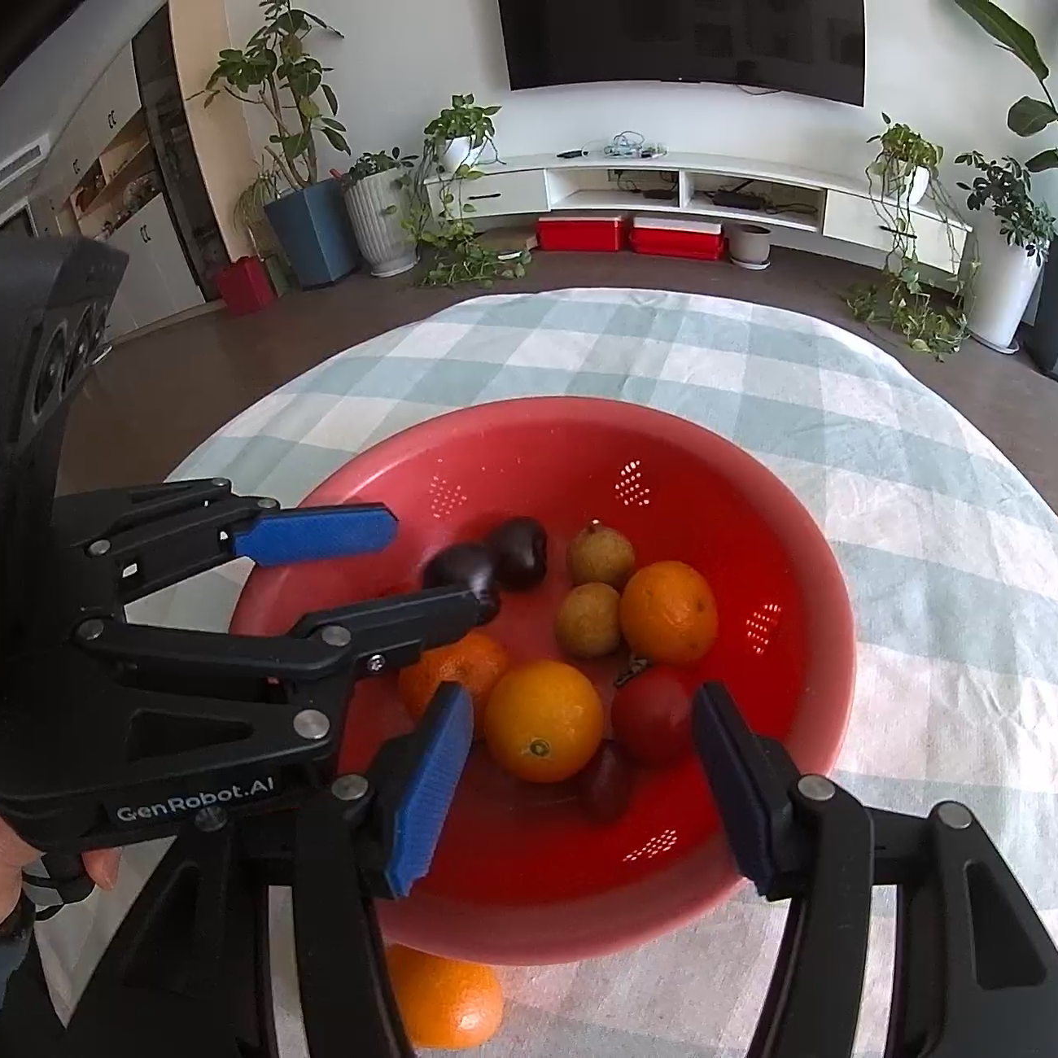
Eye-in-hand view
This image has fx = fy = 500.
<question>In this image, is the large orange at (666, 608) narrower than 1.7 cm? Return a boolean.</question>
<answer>False</answer>
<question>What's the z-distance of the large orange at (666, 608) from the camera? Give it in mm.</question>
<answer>159 mm</answer>
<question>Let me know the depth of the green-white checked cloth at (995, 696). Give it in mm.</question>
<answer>152 mm</answer>
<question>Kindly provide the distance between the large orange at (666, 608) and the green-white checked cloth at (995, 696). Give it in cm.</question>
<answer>15.6 cm</answer>
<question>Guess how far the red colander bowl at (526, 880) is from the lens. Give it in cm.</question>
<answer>11.2 cm</answer>
